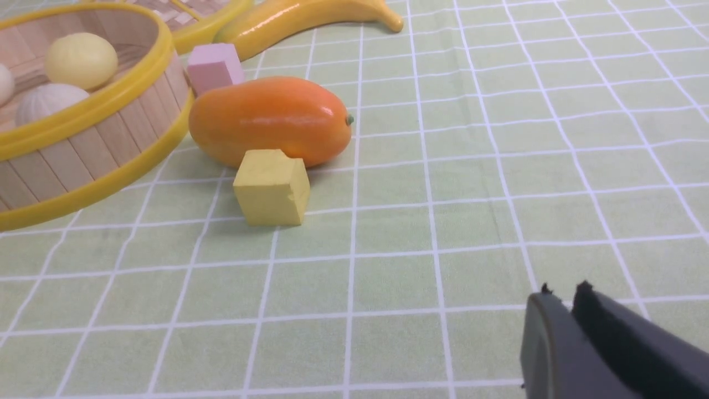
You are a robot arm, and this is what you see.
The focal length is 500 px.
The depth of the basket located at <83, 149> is 33.3 cm.
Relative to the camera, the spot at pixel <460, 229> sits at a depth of 30.0 cm.
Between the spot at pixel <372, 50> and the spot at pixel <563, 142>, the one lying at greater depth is the spot at pixel <372, 50>.
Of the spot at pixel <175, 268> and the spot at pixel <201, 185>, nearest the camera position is the spot at pixel <175, 268>.
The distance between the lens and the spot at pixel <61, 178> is 33.4 cm.
